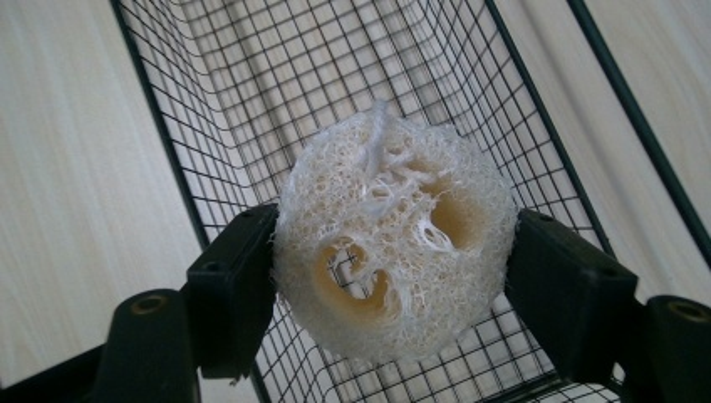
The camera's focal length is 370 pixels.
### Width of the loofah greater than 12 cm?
no

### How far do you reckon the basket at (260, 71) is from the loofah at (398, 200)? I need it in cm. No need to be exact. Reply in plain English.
The vector from the basket at (260, 71) to the loofah at (398, 200) has a length of 19 cm.

